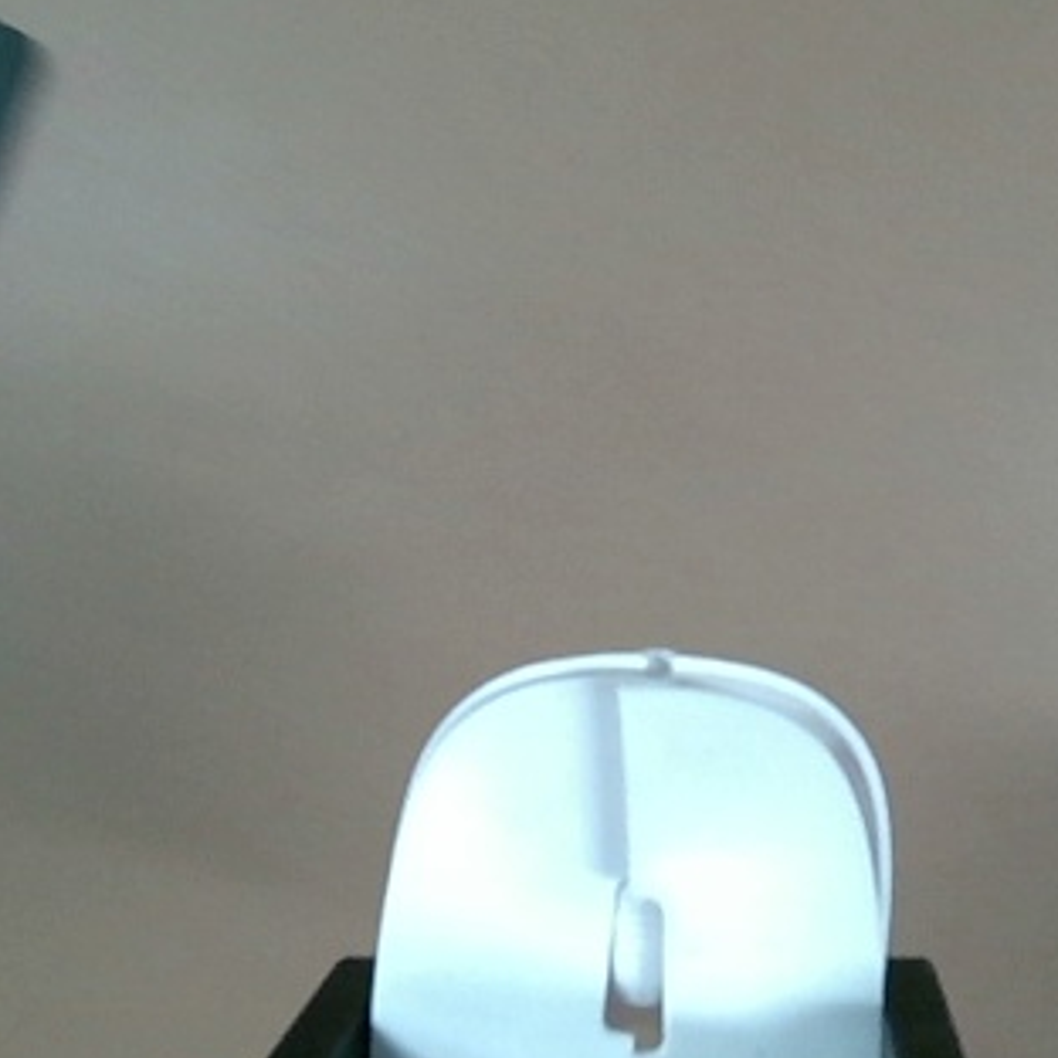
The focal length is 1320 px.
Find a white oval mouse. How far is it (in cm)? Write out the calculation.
Location: (639, 893)
Endpoints: (375, 1007), (880, 1018)
Apparent size = sqrt((880 - 375)^2 + (1018 - 1007)^2) = 505 px
True size: about 5.3 cm
Depth = focal length * true size / apparent size = 1320 * 5.3 / 505 = 13.9 cm
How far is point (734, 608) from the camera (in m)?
0.433
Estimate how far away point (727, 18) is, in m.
0.419
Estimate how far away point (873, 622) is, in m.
0.433
